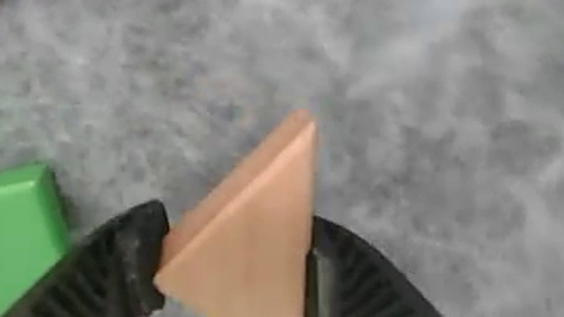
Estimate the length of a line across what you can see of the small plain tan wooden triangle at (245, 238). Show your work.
Real size: about 2.5 cm
Opposite edges: (166, 235), (311, 241)
Size in the image = sqrt((311 - 166)^2 + (241 - 235)^2) = 145 px
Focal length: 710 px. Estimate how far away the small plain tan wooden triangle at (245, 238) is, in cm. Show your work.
Distance from the camera = focal length * real size / size in the image = 710 * 2.5 / 145 = 12.2 cm
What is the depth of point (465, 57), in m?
0.13
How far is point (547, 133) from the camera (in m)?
0.14
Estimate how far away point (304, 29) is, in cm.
12.3
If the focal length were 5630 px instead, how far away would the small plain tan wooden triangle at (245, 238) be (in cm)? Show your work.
Distance from the camera = focal length * real size / size in the image = 5630 * 2.5 / 145 = 97.1 cm
